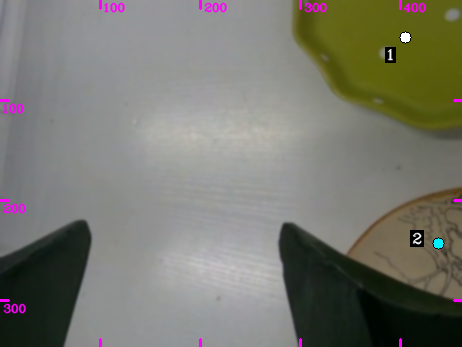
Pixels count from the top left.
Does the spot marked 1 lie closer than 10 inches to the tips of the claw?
Yes

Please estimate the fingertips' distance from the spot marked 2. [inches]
Roughly 6.3 inches

